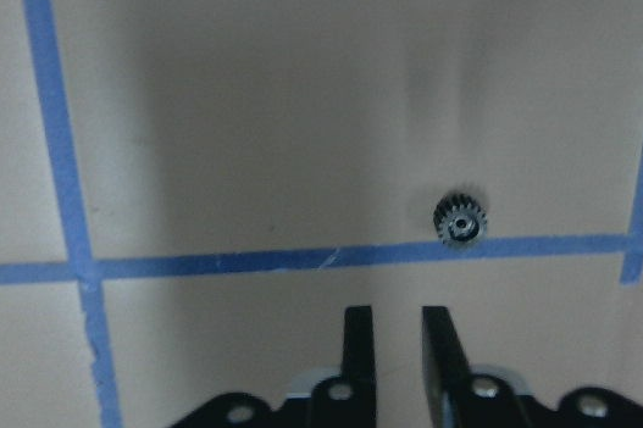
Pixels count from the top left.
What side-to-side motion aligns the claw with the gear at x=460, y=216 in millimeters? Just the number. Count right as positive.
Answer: 32
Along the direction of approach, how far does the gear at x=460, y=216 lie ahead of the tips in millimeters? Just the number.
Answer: 81
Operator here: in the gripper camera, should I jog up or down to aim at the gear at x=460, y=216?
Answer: up
